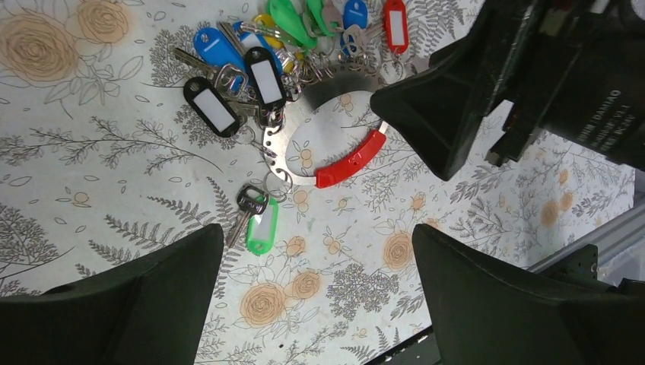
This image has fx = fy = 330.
Which way to the thin green plastic key tag at x=262, y=222 from the tool tip, left or right? Left.
I need the approach-axis distance from the fingertips to the thin green plastic key tag at x=262, y=222. Roughly 2.7 inches.
Need the left-right offset of the black-framed tag at x=202, y=96 wrt the fingertips. Left by 3.4 inches.
